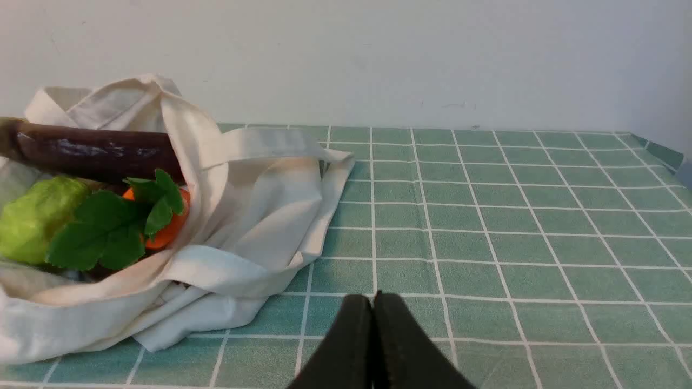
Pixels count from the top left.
Find the bag and give the pixel. If something is missing from the image, reply "unknown".
Answer: <254, 226>
